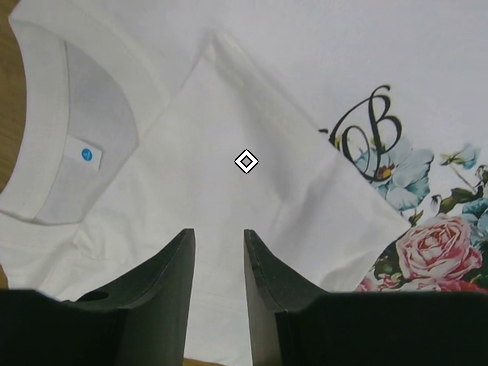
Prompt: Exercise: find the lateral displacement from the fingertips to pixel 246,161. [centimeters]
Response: 1.7 centimeters right

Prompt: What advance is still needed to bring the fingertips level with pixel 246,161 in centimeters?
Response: 8.0 centimeters

